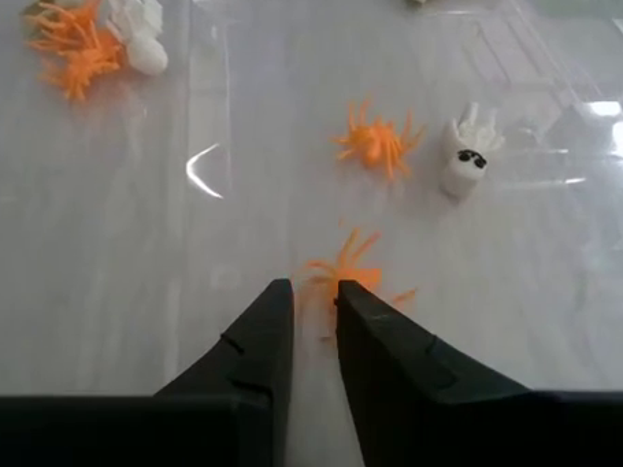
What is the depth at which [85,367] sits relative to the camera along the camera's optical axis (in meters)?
0.100

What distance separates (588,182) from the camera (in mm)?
153

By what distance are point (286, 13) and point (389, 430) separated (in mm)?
170

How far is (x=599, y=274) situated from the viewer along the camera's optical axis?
13.3 cm

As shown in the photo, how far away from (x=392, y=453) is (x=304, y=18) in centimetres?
17.0

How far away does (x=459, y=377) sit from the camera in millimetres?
65

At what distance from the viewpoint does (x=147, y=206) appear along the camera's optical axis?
0.126 meters

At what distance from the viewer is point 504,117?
167 mm

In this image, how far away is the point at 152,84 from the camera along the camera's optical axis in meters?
0.153

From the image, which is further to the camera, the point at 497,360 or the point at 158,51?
the point at 158,51

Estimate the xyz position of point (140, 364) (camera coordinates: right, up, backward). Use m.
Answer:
(-0.040, -0.031, -0.102)

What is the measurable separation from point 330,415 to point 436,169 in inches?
3.36

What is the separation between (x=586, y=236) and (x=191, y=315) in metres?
0.119

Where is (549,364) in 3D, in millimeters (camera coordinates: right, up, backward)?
(60, -33, -116)

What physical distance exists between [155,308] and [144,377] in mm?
17

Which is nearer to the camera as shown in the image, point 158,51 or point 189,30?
point 158,51

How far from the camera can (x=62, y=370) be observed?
0.099 metres

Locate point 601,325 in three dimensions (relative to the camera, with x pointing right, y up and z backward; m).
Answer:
(0.078, -0.025, -0.125)

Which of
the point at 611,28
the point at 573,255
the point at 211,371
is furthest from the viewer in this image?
the point at 611,28

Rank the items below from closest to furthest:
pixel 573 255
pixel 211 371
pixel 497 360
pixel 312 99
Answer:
pixel 211 371, pixel 497 360, pixel 573 255, pixel 312 99

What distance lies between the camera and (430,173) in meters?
0.147

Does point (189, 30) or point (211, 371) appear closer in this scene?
point (211, 371)

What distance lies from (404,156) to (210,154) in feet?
0.208
